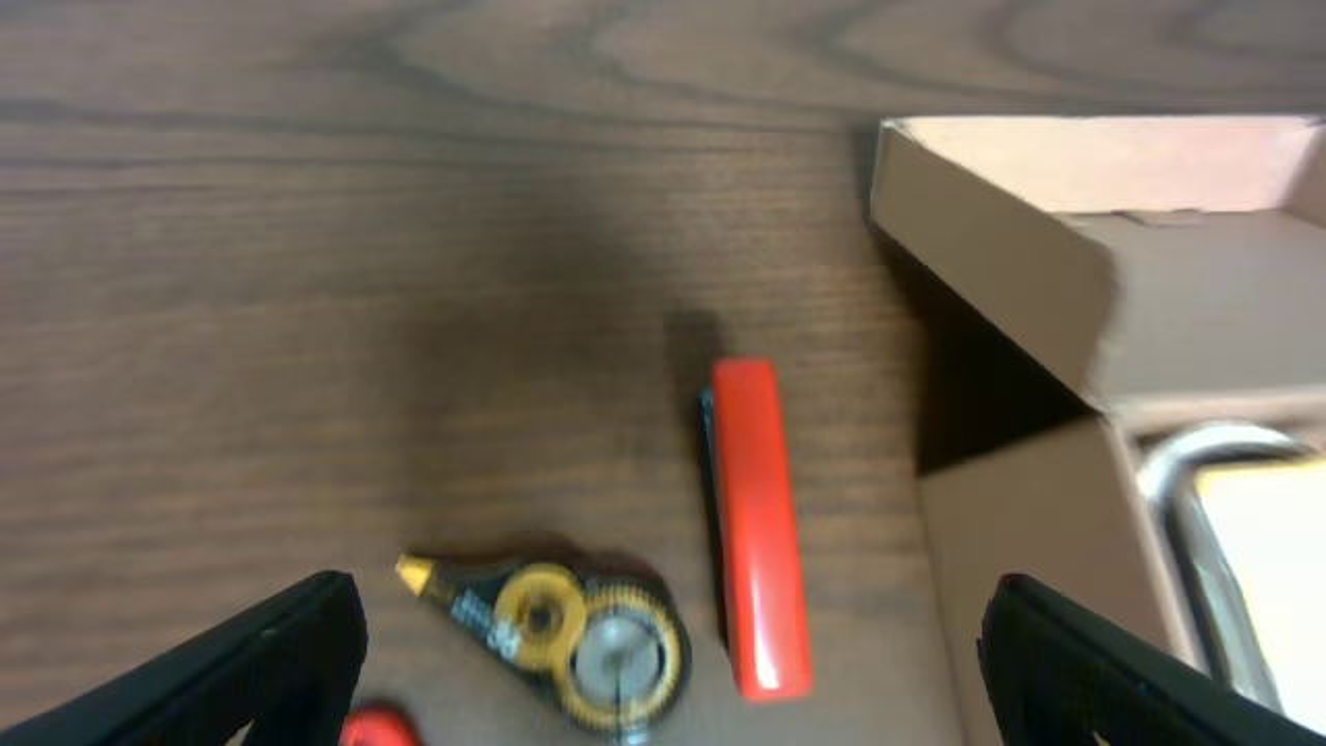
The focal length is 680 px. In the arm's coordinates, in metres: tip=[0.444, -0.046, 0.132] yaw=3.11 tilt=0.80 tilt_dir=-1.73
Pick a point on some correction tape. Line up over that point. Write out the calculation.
Correction tape: at (560, 635)
Where the gripper would land: (610, 608)
Gap right in the picture ≈ -0.016 m
Gap up in the picture ≈ -0.009 m
Picture right, in the arm's axes = (cos(yaw), sin(yaw)) = (cos(3.11), sin(3.11)) = (-1.000, 0.032)
Picture up, in the arm's axes = (-sin(yaw), cos(yaw)) = (-0.032, -1.000)
Move = gap right × picture right + gap up × picture up = -0.016 × (-1.000, 0.032) + (-0.009) × (-0.032, -1.000) = (0.016, 0.008) m
Goal = tip + move = (0.444, -0.046) + (0.016, 0.008) = (0.460, -0.038) m
Distance to move = √(0.016² + 0.008²) = 0.018 m
Lined up before moving (within 0.02 m)? 0.018 < 0.02, so yes
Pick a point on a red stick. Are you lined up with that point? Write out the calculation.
Red stick: at (755, 525)
Where the gripper would land: (610, 608)
Gap right in the picture ≈ 0.040 m
Gap up in the picture ≈ 0.024 m
Picture right, in the arm's axes = (cos(yaw), sin(yaw)) = (cos(3.11), sin(3.11)) = (-1.000, 0.032)
Picture up, in the arm's axes = (-sin(yaw), cos(yaw)) = (-0.032, -1.000)
Move = gap right × picture right + gap up × picture up = 0.040 × (-1.000, 0.032) + 0.024 × (-0.032, -1.000) = (-0.041, -0.023) m
Goal = tip + move = (0.444, -0.046) + (-0.041, -0.023) = (0.403, -0.069) m
Distance to move = √((-0.041)² + (-0.023)²) = 0.047 m
Lined up (within 0.02 m)? 0.047 ≥ 0.02, so no
